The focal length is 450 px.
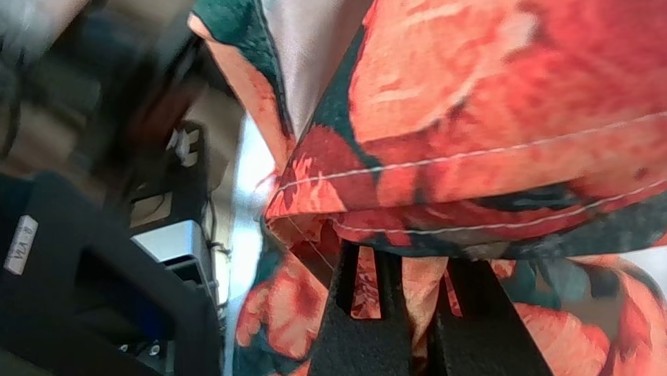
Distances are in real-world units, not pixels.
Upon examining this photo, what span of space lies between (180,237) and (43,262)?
26.9 cm

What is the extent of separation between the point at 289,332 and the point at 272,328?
1.17 inches

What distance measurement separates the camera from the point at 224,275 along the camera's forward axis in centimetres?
58.9

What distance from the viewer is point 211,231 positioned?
0.632 meters

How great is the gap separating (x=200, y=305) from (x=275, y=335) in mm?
141

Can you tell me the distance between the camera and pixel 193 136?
2.454 ft

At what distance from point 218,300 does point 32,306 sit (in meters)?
0.281

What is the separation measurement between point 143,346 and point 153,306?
3.72 inches

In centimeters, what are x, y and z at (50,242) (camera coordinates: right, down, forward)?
(-20.0, 3.9, 32.6)

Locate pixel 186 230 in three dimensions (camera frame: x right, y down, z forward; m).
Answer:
(-0.191, 0.056, 0.590)

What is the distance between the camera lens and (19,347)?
27.5 cm

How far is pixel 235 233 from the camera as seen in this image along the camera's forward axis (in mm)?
588

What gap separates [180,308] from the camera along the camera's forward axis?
487mm

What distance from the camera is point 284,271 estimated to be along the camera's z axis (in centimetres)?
47.0

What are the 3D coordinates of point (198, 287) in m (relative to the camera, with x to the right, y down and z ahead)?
(-0.162, 0.119, 0.544)

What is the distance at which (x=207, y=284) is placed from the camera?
55.9cm

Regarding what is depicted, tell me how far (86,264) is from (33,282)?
79 mm

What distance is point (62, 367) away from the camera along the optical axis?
11.79 inches
